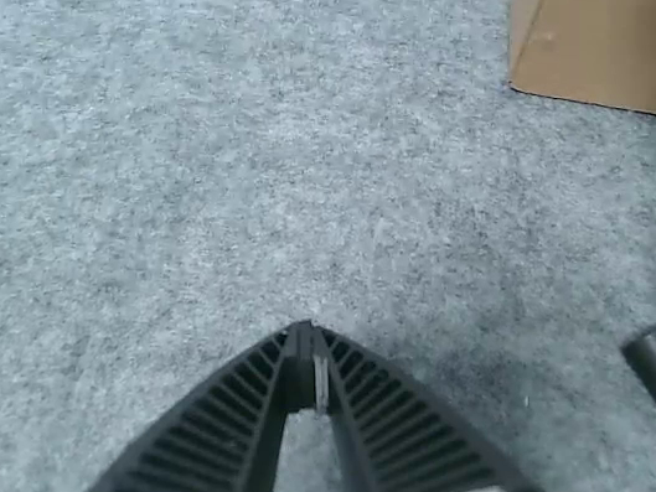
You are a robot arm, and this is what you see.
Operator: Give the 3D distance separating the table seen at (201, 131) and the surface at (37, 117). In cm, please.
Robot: 6.6 centimetres.
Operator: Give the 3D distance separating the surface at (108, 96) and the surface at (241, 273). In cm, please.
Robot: 10.2 centimetres.
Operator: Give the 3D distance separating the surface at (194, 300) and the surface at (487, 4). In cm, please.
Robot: 20.5 centimetres.
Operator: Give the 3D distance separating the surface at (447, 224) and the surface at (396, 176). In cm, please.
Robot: 2.9 centimetres.
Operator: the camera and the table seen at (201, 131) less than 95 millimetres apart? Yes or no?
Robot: No.
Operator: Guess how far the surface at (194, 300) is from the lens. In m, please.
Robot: 0.194 metres.
